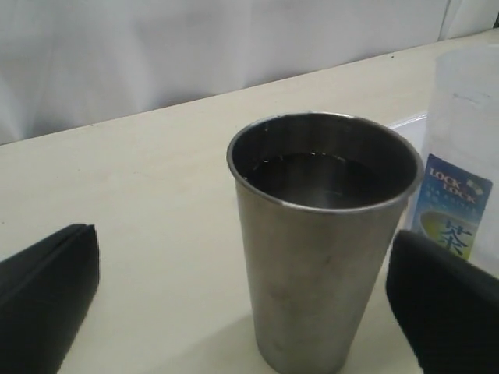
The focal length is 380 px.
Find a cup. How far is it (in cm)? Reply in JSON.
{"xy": [323, 234], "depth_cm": 15.2}
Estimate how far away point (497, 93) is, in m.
0.186
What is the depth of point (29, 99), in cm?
48.7
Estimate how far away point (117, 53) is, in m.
0.508
